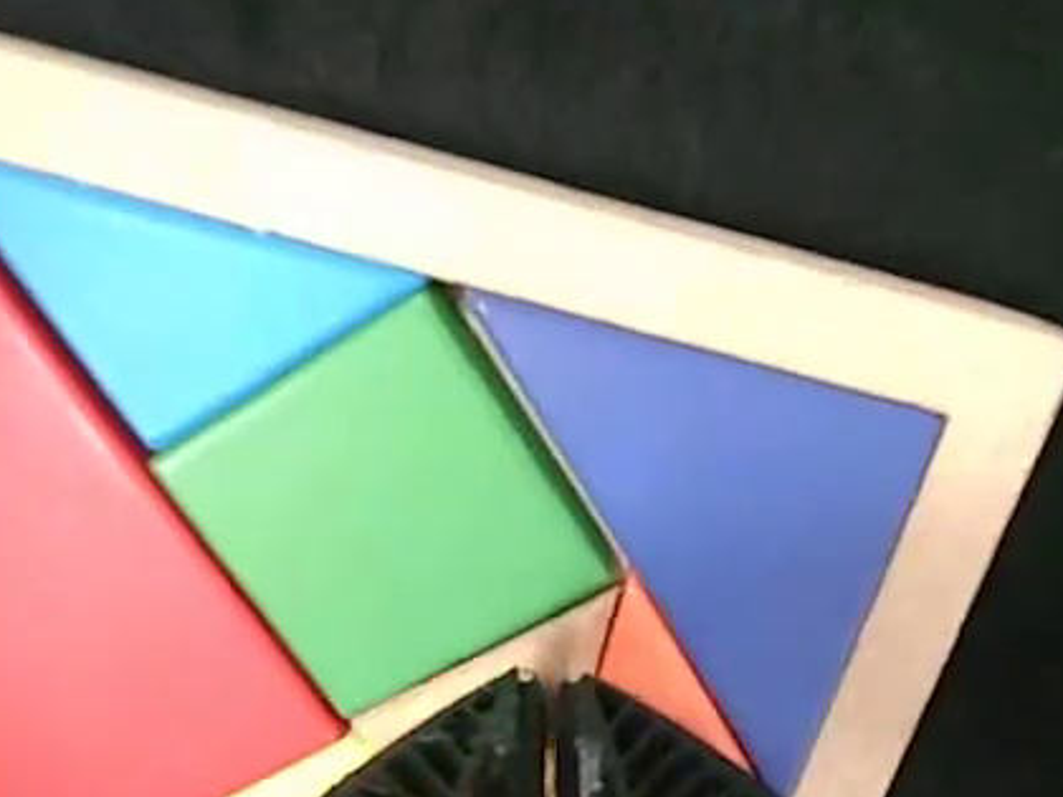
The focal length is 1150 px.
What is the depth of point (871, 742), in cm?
13.5
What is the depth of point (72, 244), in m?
0.117
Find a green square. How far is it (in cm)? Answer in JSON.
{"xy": [385, 502], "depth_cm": 12.4}
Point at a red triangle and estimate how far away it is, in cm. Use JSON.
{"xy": [56, 580], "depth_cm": 13.0}
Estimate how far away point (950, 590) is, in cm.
12.7
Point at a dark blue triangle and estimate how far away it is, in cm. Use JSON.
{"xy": [712, 476], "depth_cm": 12.3}
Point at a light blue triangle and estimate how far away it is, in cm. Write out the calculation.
Position in the image: (158, 274)
Opposite edges: (124, 418), (181, 211)
Apparent span = √((181 - 124)² + (418 - 211)²) = 215 px
Real span ≈ 2.3 cm
Distance = focal length × real span / apparent span = 1150 × 2.3 / 215 = 12.3 cm
